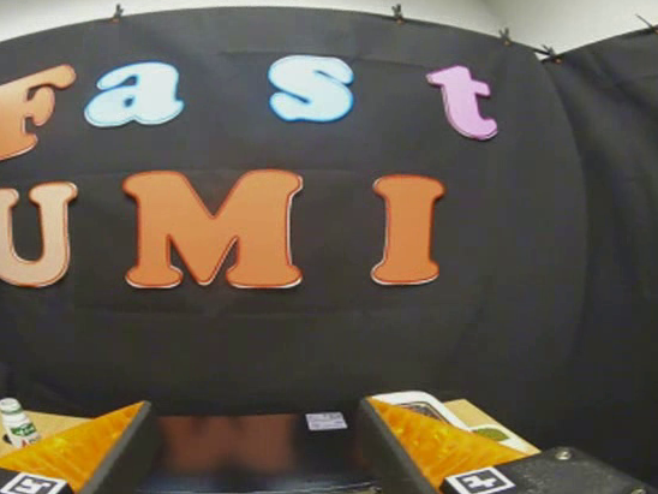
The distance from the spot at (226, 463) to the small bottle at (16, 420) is 373 millimeters.
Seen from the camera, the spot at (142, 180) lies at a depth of 767 millimeters.
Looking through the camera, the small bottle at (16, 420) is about 427 millimeters away.
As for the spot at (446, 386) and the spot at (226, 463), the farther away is the spot at (446, 386).
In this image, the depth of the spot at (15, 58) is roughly 691 millimeters.
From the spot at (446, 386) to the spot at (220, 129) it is 879 millimeters.
